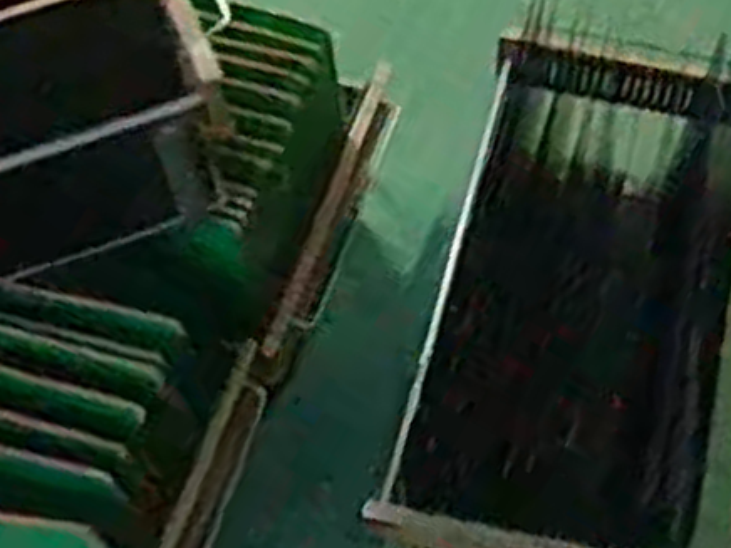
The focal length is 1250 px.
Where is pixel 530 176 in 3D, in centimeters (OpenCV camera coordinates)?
(21.3, -12.6, 160.6)

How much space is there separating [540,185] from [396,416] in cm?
35.3

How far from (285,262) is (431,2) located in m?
0.69

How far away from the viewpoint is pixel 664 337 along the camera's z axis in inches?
63.39

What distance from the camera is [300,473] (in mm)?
1505

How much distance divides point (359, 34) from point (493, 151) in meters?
0.44

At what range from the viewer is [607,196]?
160.6 centimetres

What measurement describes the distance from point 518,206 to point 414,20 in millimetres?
464

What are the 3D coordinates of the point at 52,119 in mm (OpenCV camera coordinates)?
(-252, -126, 1055)

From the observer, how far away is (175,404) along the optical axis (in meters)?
1.43

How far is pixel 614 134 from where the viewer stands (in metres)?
1.59

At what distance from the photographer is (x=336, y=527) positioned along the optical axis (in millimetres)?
1494

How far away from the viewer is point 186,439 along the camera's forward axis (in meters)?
1.43

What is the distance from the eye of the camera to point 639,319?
1.62 metres

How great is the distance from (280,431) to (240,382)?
128mm

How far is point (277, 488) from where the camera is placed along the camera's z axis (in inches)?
58.98

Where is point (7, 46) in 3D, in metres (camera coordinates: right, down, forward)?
(-0.274, -0.176, 1.004)

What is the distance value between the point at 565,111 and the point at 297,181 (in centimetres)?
37.7
